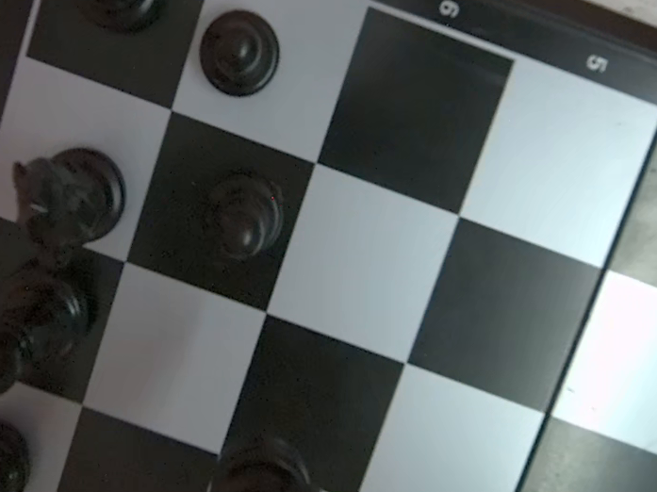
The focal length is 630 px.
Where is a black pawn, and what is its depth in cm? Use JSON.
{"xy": [240, 50], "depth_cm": 12.1}
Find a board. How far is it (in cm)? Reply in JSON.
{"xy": [593, 313], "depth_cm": 13.4}
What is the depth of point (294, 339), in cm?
13.6
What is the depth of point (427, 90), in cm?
12.9
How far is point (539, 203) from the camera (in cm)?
13.1
